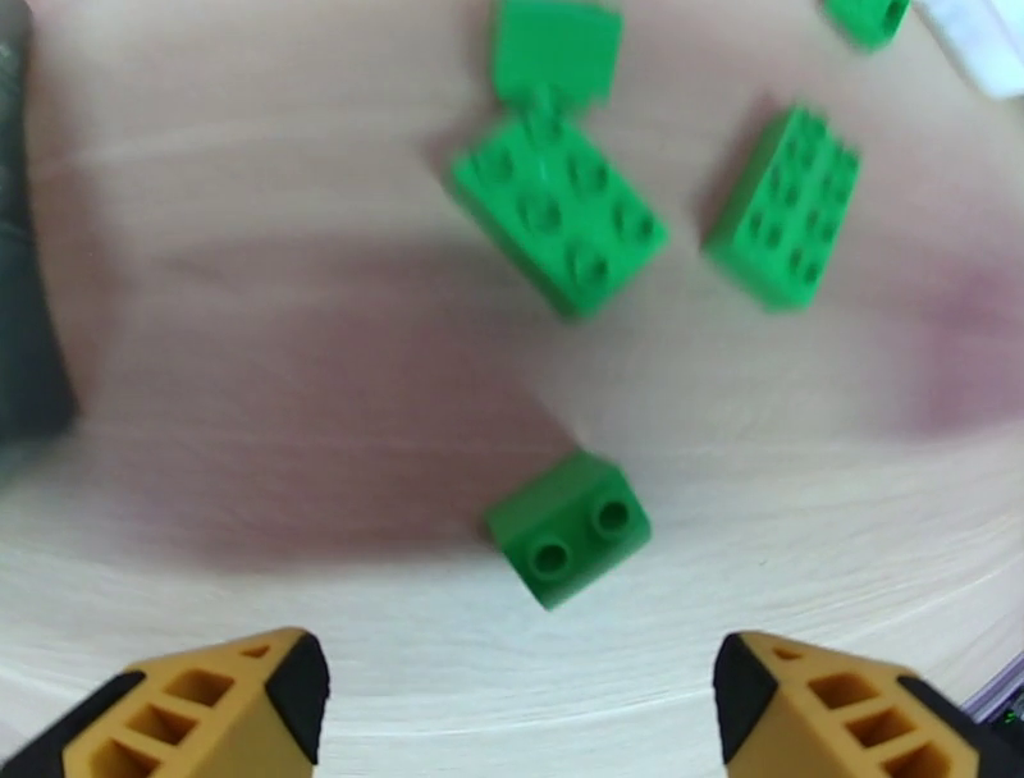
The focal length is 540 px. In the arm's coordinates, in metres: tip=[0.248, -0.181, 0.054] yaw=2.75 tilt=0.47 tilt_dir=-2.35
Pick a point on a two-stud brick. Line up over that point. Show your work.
Two-stud brick: at (567, 527)
Going straight down, the gripper lands at: (488, 571)
Gap right in the picture ≈ 0.012 m
Gap up in the picture ≈ 0.020 m
Picture right, in the arm's axes = (cos(yaw), sin(yaw)) = (cos(2.75), sin(2.75)) = (-0.924, 0.382)
Picture up, in the arm's axes = (-sin(yaw), cos(yaw)) = (-0.382, -0.924)
Move = gap right · picture right + gap up · picture up = 0.012 · (-0.924, 0.382) + 0.020 · (-0.382, -0.924) = (-0.019, -0.014) m
Target = tip + move = (0.248, -0.181) + (-0.019, -0.014) = (0.229, -0.195) m
Distance to move = √((-0.019)² + (-0.014)²) = 0.024 m
Lined up already (within 0.02 m)? 0.024 ≥ 0.02, so no
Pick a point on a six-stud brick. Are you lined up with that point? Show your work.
Six-stud brick: at (557, 213)
Going straight down, the gripper lands at: (488, 571)
Gap right in the picture ≈ 0.012 m
Gap up in the picture ≈ 0.089 m
Picture right, in the arm's axes = (cos(yaw), sin(yaw)) = (cos(2.75), sin(2.75)) = (-0.924, 0.382)
Picture up, in the arm's axes = (-sin(yaw), cos(yaw)) = (-0.382, -0.924)
Move = gap right · picture right + gap up · picture up = 0.012 · (-0.924, 0.382) + 0.089 · (-0.382, -0.924) = (-0.045, -0.078) m
Target = tip + move = (0.248, -0.181) + (-0.045, -0.078) = (0.203, -0.259) m
Distance to move = √((-0.045)² + (-0.078)²) = 0.090 m
Lined up (within 0.02 m)? 0.090 ≥ 0.02, so no
